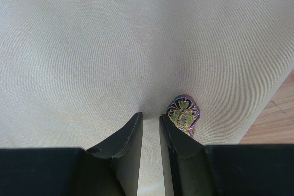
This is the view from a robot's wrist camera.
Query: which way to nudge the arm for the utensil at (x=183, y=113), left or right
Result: right
